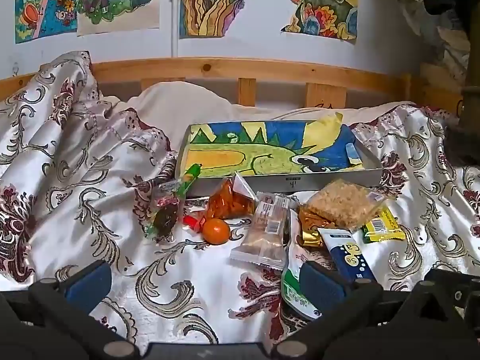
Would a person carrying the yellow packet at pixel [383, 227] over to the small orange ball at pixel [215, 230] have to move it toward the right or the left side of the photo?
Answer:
Left.
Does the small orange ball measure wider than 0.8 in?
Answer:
Yes.
